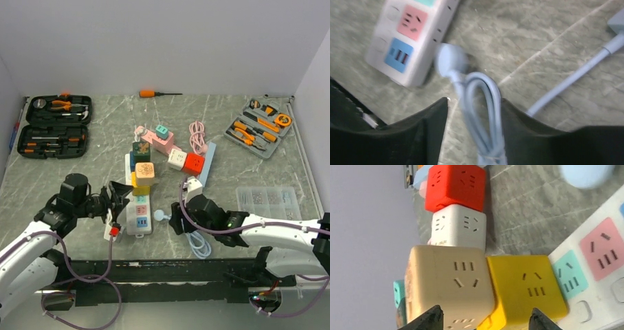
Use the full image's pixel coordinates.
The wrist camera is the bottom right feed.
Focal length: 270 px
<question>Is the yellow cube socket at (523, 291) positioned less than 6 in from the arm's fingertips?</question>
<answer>yes</answer>
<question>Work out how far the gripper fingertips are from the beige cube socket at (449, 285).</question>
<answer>54 mm</answer>
